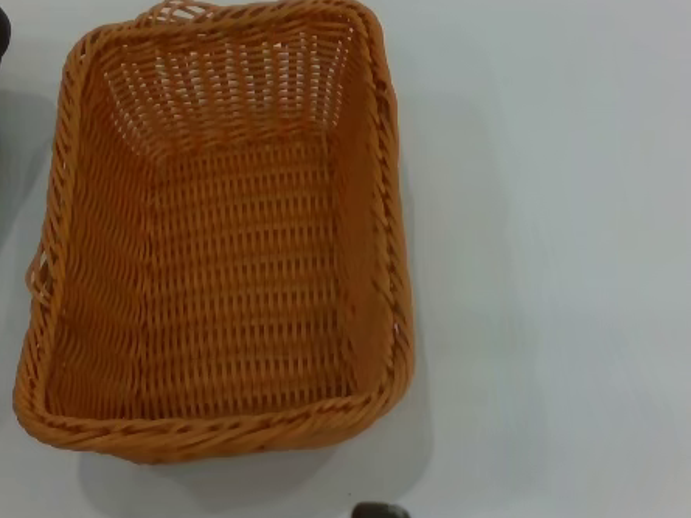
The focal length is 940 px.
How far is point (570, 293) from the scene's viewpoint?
1.771 ft

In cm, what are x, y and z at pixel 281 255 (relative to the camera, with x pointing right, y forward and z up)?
(-3.7, 55.6, 0.2)

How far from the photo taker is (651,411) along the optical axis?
1.629 feet

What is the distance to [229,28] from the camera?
1.821 ft

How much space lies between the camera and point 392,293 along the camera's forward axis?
45.4 centimetres

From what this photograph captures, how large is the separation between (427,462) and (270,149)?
22.8 cm

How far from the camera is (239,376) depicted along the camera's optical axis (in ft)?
1.686

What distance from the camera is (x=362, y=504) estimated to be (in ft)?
1.572

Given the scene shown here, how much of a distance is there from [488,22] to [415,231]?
18.1 centimetres

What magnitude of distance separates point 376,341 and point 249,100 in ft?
0.689

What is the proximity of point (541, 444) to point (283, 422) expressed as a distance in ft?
0.478

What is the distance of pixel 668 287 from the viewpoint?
0.537 metres

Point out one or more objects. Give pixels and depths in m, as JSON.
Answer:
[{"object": "brown basket", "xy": [218, 242], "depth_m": 0.567}]

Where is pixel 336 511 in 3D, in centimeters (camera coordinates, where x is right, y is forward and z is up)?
(-0.5, 48.0, -13.0)

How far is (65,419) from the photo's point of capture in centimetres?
42.9
